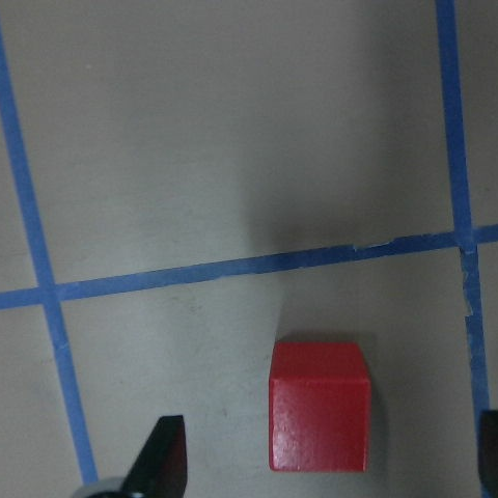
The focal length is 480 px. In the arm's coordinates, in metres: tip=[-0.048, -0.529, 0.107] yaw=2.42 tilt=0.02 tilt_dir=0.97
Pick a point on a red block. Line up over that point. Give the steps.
Red block: at (320, 379)
Spot straight below the gripper: (313, 323)
Error right in the picture ≈ 0.002 m
Error up in the picture ≈ -0.014 m
Picture right, in the arm's axes = (cos(yaw), sin(yaw)) = (cos(2.42), sin(2.42)) = (-0.751, 0.661)
Picture up, in the arm's axes = (-sin(yaw), cos(yaw)) = (-0.661, -0.751)
Move = error right × picture right + error up × picture up = 0.002 × (-0.751, 0.661) + (-0.014) × (-0.661, -0.751) = (0.008, 0.012) m
Goal = tip + move = (-0.048, -0.529) + (0.008, 0.012) = (-0.040, -0.517) m
Distance to move = √(0.008² + 0.012²) = 0.014 m
Lined up to begin with (within 0.02 m)? 0.014 < 0.02, so yes
